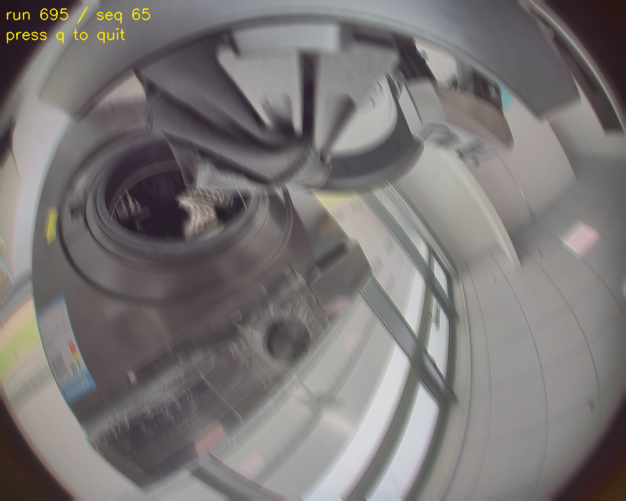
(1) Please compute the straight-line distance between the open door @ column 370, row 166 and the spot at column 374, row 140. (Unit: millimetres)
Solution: 70
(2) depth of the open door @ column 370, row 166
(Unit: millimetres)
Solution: 322
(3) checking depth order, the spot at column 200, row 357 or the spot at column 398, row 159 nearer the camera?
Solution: spot at column 200, row 357
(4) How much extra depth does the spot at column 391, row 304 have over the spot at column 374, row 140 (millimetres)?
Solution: 936
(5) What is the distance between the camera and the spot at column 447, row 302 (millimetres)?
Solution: 2220
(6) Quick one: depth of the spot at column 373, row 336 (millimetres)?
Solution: 1198
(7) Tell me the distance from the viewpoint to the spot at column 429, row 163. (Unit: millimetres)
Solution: 2564
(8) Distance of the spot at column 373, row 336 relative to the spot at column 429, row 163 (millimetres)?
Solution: 3166
